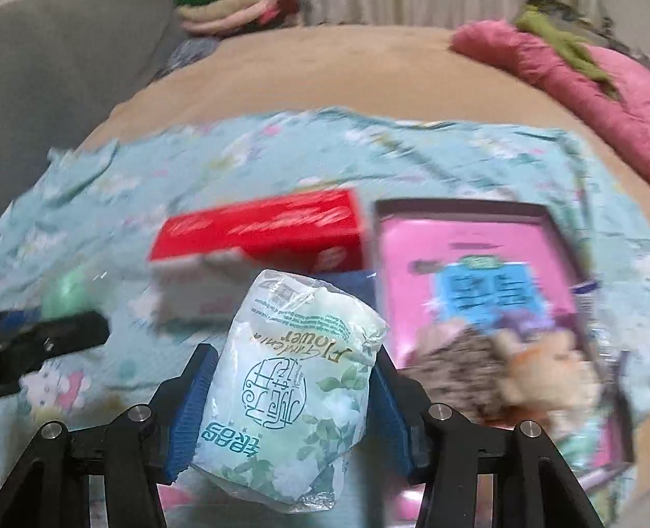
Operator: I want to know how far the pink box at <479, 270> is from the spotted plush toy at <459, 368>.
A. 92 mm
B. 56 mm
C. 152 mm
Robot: C.
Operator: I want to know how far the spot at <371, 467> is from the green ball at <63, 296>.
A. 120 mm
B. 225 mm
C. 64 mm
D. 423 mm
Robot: B.
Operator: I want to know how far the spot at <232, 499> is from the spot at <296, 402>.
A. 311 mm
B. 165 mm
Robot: B.
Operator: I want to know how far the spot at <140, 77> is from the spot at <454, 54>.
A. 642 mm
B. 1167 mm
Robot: B.
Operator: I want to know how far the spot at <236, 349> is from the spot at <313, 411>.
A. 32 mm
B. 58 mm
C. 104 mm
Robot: A.
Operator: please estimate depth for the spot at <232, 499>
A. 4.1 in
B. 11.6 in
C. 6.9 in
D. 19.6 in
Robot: C.
